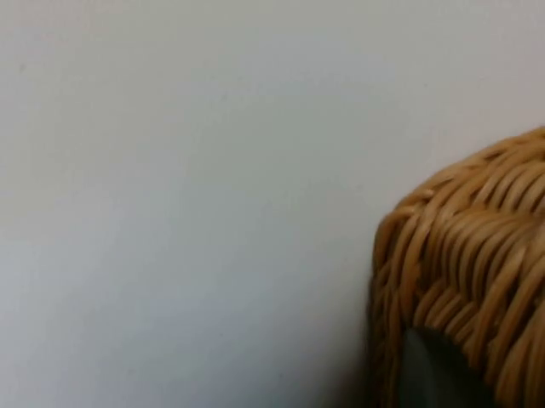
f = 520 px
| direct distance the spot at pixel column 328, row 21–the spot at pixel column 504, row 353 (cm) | 8 |
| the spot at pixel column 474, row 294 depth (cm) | 11 |
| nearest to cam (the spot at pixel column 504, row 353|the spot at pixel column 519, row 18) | spot at pixel column 504, row 353 |
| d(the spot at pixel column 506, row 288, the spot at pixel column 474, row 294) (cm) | 1 |
